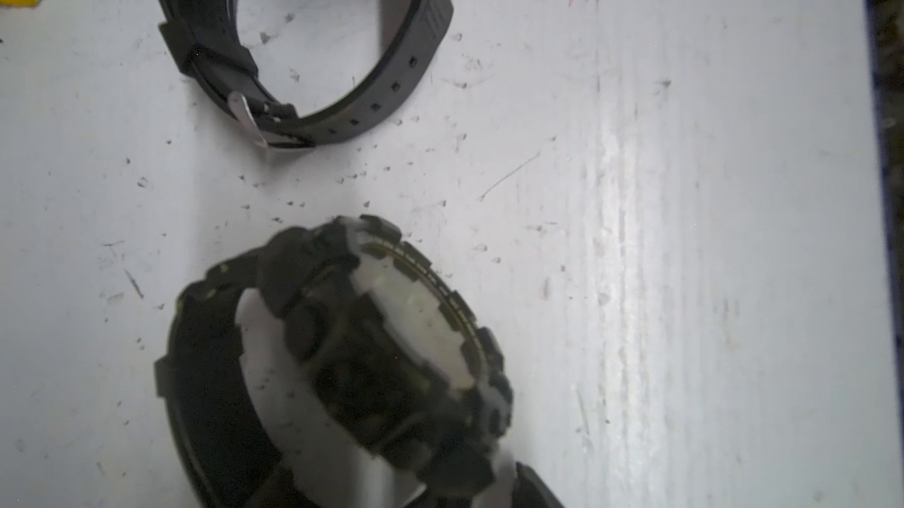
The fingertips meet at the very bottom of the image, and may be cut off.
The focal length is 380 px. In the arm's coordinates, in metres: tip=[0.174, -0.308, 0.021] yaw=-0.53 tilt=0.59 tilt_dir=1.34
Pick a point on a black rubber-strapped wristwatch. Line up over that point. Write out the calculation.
Black rubber-strapped wristwatch: at (199, 32)
Going straight down, the gripper lands at: (408, 462)
Gap right in the picture ~ -0.055 m
Gap up in the picture ~ 0.113 m
Picture right, in the arm's axes = (cos(yaw), sin(yaw)) = (cos(-0.53), sin(-0.53)) = (0.863, -0.506)
Picture up, in the arm's axes = (-sin(yaw), cos(yaw)) = (0.506, 0.863)
Move = gap right * picture right + gap up * picture up = -0.055 * (0.863, -0.506) + 0.113 * (0.506, 0.863) = (0.010, 0.125) m
Goal = tip + move = (0.174, -0.308) + (0.010, 0.125) = (0.184, -0.183) m
Length of the move = sqrt(0.010**2 + 0.125**2) = 0.125 m
Lined up already (within 0.02 m)? 0.125 >= 0.02, so no
